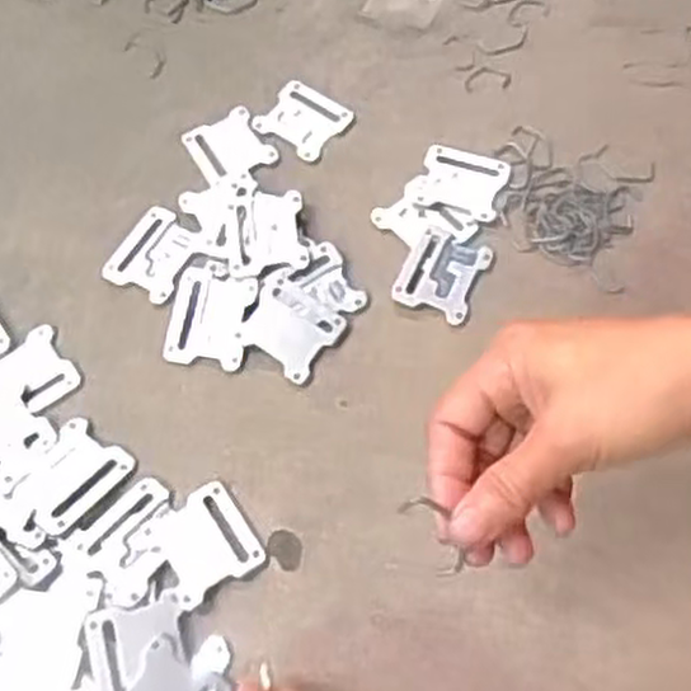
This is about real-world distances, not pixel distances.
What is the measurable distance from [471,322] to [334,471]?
0.109m

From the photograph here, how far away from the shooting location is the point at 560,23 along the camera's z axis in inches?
23.87

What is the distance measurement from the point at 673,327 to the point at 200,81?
0.401 metres

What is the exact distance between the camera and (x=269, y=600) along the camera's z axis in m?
0.487

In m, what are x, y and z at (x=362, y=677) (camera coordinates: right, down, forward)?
(0.010, 0.151, 0.464)

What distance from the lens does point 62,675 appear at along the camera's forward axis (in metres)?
0.469

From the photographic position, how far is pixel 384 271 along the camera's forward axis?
1.790 feet

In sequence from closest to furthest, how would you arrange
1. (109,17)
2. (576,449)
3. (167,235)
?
(576,449) < (167,235) < (109,17)

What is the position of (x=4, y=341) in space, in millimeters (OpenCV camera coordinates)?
(-185, -5, 559)

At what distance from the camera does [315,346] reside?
1.742 ft

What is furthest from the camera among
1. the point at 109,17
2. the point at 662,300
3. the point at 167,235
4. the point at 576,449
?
the point at 109,17

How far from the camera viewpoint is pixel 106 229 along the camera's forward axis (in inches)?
22.99

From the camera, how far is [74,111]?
62.3 cm

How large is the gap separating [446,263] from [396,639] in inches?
7.87

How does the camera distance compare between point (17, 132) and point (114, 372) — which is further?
point (17, 132)

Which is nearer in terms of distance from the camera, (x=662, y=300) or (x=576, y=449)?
(x=576, y=449)

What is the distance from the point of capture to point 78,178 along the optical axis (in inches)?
23.78

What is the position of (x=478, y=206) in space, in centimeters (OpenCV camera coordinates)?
(7.8, -8.2, 55.3)

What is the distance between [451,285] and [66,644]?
25.6cm

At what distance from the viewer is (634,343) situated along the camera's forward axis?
32.0 cm

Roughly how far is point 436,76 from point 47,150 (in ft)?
0.813

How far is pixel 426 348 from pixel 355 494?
0.087 meters

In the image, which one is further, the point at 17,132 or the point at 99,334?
the point at 17,132
